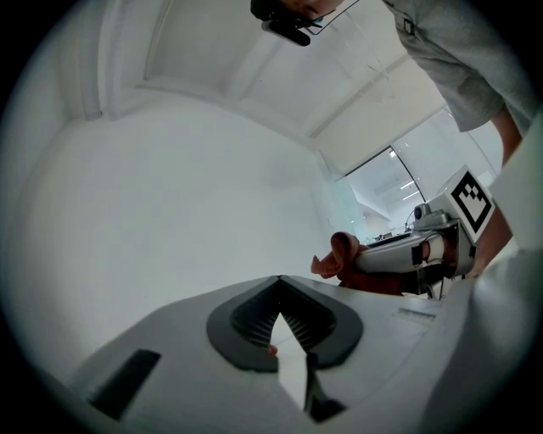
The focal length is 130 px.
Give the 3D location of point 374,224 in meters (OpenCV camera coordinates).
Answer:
(3.564, 0.292, 3.826)

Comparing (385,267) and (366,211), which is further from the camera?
(366,211)

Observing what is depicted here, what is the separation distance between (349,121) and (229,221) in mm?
2529

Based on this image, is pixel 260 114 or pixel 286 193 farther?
pixel 260 114

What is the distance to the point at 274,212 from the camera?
834mm

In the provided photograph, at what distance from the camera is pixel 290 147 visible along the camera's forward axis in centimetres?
142.8

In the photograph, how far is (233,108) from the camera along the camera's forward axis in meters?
1.22

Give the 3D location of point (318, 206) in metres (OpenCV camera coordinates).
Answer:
(0.430, -0.091, 1.176)

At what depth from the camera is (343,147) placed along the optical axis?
192.3 centimetres

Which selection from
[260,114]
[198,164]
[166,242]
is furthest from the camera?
[260,114]

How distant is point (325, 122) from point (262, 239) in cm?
248.7

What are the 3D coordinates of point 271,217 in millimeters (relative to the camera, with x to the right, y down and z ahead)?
(-14, 9, 799)

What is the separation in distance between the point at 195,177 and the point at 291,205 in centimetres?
66.8

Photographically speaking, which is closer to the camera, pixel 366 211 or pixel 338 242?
pixel 338 242

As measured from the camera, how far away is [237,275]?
1.774ft

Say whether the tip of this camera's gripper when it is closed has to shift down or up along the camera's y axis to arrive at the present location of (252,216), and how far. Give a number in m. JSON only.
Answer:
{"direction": "up", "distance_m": 0.050}

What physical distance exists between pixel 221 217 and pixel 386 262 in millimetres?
645

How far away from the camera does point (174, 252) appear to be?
438mm

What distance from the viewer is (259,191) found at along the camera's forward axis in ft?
2.74

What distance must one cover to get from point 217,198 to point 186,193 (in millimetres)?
163

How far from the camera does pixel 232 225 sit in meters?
0.64

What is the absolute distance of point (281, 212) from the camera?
86.7 cm

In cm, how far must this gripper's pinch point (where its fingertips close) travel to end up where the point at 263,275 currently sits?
56.0

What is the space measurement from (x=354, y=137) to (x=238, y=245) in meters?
2.42

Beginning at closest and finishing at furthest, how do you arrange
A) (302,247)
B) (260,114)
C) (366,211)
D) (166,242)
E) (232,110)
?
1. (166,242)
2. (302,247)
3. (232,110)
4. (260,114)
5. (366,211)

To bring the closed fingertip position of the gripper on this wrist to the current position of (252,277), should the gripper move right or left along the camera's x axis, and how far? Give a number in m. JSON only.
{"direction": "left", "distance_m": 0.108}

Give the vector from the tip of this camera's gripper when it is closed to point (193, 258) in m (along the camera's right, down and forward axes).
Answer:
(-0.341, 0.128, 0.362)
